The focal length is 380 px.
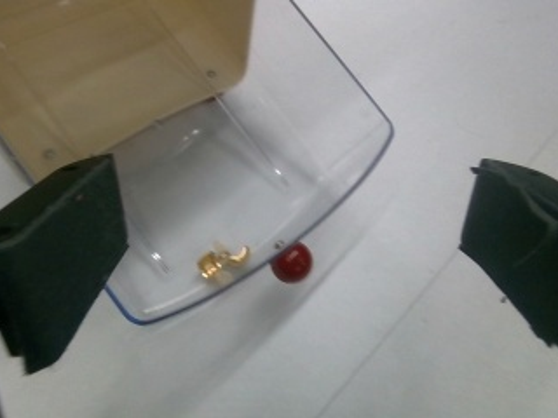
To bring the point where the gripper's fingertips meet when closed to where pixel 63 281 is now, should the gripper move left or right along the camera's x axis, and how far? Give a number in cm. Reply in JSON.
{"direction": "left", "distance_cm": 4.3}

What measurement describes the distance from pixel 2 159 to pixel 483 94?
0.300 meters

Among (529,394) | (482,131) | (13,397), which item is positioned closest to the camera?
(13,397)

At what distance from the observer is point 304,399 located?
15.7 centimetres

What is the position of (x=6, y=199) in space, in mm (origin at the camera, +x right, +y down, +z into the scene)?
(-131, -5, 176)

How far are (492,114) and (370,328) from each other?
179 mm

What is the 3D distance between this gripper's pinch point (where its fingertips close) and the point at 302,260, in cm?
5.1

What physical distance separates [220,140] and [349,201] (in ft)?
0.261

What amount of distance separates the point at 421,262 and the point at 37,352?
0.578 feet

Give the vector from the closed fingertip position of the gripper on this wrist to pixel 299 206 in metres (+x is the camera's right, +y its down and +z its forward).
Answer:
(0.009, 0.003, 0.094)

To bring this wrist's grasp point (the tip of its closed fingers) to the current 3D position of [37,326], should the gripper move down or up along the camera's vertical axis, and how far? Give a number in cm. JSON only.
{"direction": "down", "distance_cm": 2.5}

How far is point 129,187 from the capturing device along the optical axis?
0.622 feet

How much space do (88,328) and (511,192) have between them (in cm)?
15.9

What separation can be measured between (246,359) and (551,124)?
0.257 meters

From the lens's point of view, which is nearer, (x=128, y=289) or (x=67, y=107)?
(x=128, y=289)

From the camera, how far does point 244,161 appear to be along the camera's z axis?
0.688 ft

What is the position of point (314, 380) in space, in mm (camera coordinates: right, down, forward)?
(15, 73, 162)

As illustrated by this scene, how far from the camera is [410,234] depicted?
0.205m

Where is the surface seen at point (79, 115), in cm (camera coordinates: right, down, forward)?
(-10.0, -4.7, 18.5)

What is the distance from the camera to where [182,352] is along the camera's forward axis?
0.519ft

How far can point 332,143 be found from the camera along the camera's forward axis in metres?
0.226

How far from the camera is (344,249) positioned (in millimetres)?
194

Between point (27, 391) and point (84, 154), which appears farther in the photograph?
point (84, 154)

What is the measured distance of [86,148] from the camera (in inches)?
7.02

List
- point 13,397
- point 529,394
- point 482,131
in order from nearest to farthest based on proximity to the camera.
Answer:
point 13,397, point 529,394, point 482,131

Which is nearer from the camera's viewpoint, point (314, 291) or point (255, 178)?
point (314, 291)

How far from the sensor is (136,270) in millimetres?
171
